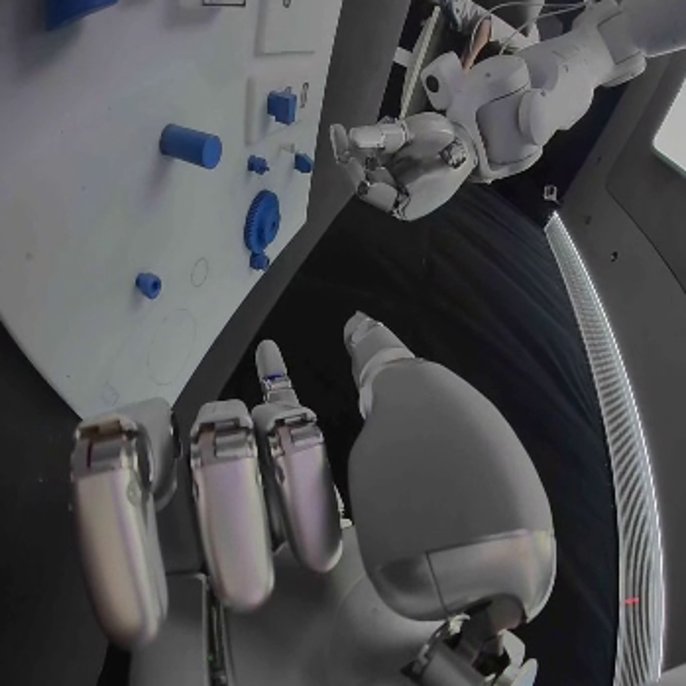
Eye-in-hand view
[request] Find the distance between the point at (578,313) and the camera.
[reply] Estimated at 147.0 cm.
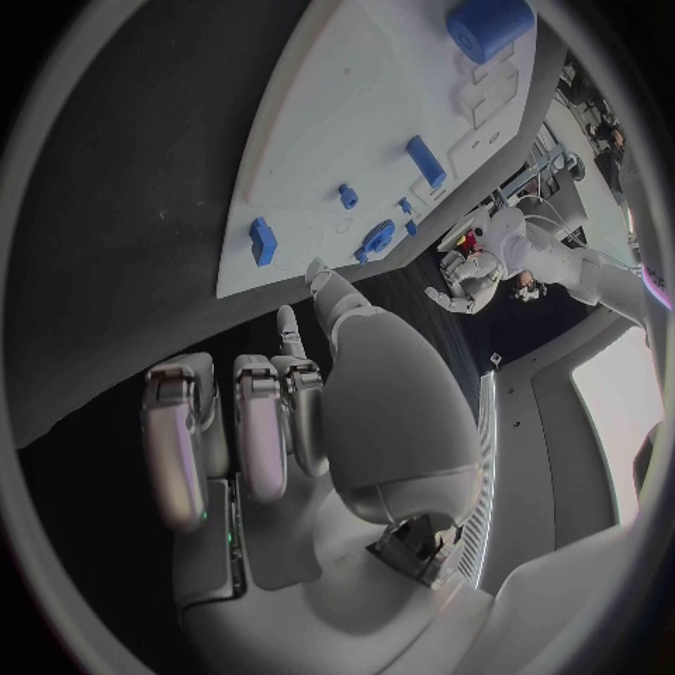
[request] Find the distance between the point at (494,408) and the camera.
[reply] Estimated at 180.2 cm.
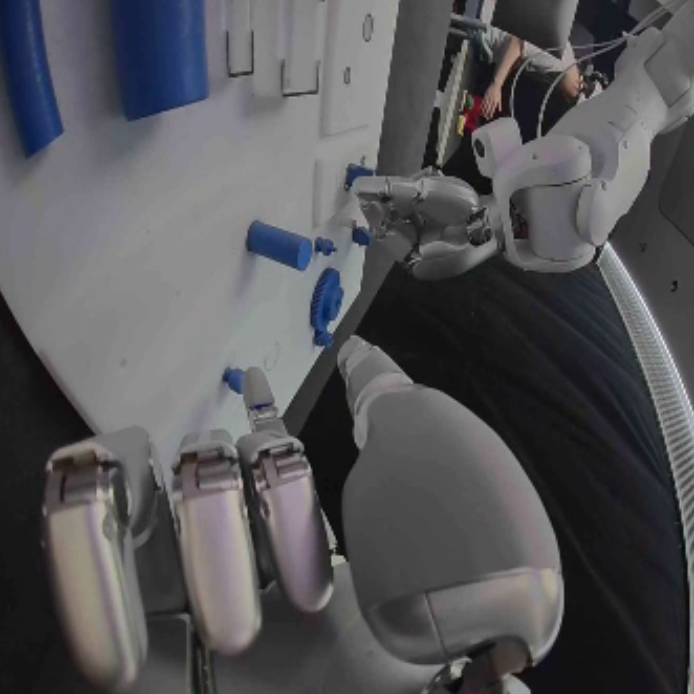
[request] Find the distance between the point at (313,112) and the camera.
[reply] Estimated at 19.3 cm.
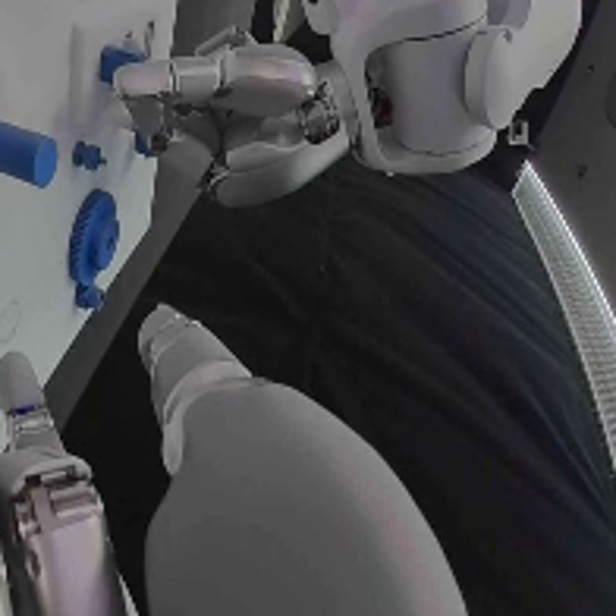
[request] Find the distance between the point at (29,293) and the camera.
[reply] Estimated at 22.2 cm.
